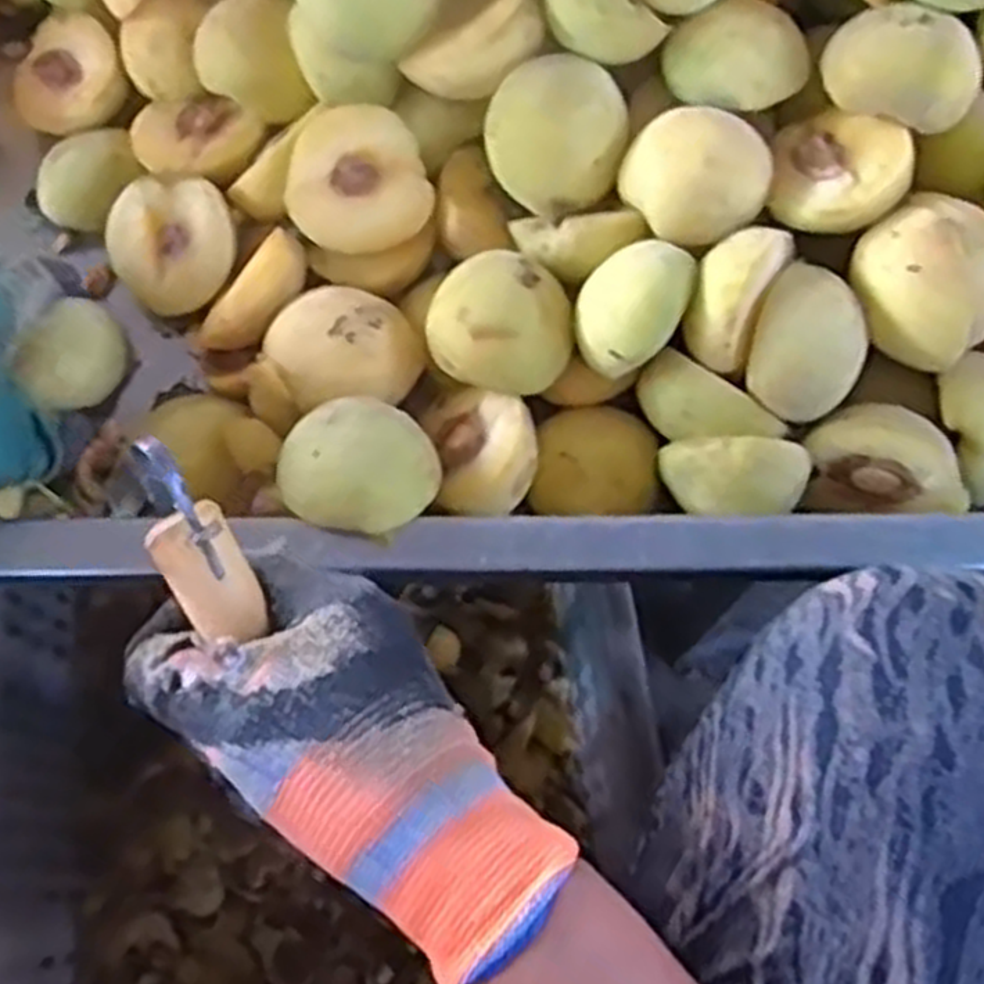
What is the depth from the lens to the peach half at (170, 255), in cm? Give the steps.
Edge pixels: (172, 178), (172, 318)
True size across the line of sight ≈ 6.4 cm
Size in pixels = 318 - 178 = 140 px
Focal length ≈ 1110 px
Distance = focal length * true size / size in pixels = 1110 * 6.4 / 140 = 50.7 cm
